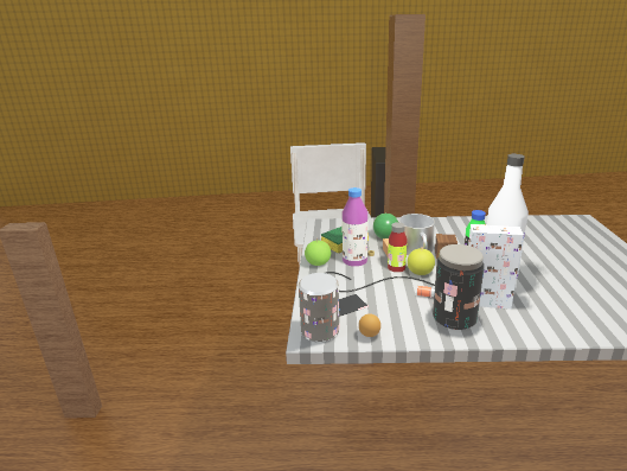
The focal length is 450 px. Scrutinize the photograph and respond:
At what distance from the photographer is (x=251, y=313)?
252.1cm

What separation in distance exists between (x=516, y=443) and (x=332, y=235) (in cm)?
118.7

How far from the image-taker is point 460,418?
1809mm

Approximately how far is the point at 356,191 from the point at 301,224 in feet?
4.73

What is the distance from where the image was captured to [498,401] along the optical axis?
1.87 meters

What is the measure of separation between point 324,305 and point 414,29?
1.49 metres

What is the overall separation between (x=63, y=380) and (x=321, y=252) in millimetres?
1372

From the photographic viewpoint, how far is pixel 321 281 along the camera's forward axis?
82.3 cm

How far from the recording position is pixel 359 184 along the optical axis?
2.56 m

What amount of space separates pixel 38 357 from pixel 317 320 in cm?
204.0

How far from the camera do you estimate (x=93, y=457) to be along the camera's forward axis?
5.774 feet

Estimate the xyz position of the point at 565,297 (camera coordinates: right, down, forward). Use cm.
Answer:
(53.8, 13.1, 92.8)

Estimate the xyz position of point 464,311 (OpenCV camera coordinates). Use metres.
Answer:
(0.281, 0.141, 0.825)

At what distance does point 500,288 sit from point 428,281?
0.553ft

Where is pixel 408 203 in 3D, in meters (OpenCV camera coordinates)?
(0.471, -0.159, 2.183)

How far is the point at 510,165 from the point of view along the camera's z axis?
2.751ft

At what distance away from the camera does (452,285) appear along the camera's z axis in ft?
2.65

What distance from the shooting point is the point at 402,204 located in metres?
2.19
